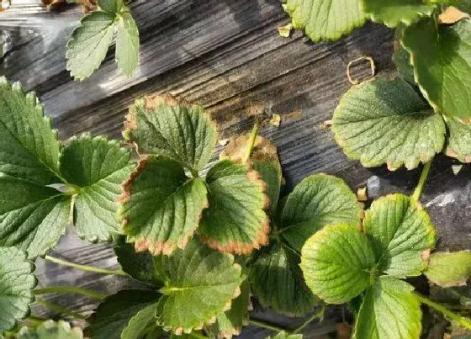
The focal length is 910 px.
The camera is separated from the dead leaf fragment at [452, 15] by 0.500 m.
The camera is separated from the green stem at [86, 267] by 0.647 m.
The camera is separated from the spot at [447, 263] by 0.535 m.
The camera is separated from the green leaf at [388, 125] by 0.526 m.
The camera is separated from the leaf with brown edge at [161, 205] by 0.514 m.
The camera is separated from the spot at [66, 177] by 0.550 m.
